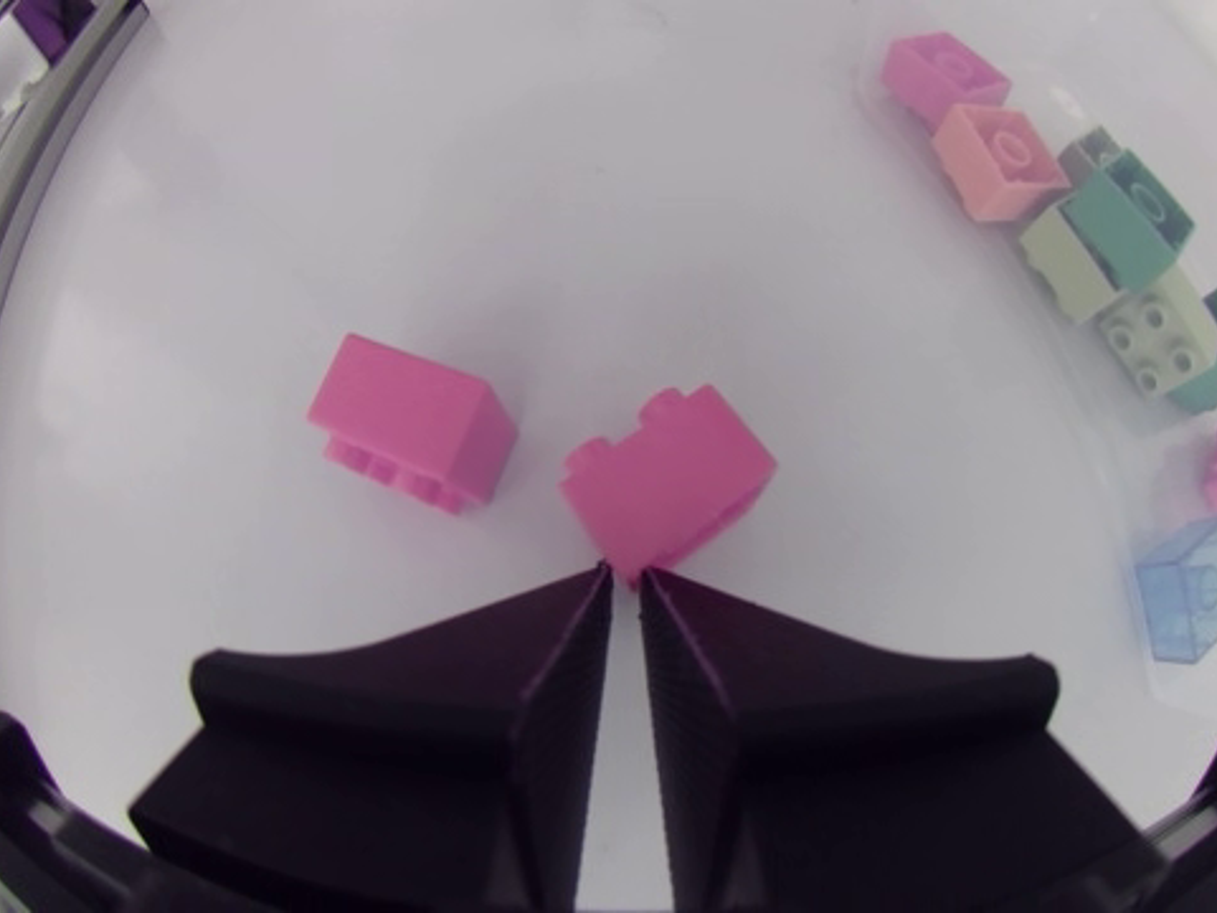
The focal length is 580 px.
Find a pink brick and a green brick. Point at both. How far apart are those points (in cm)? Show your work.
Pink brick: pixel (660, 485), depth ≈ 9.9 cm
Green brick: pixel (1104, 214), depth ≈ 10.5 cm
Difference in the image plane ≈ 13.5 cm
Depth difference = 10.5 - 9.9 = 0.6 cm
Distance = √(difference in the image plane² + depth difference²) = √(13.5² + 0.6²) = 13.5 cm
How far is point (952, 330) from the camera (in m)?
0.136
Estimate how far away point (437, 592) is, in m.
0.116
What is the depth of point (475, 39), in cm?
16.6
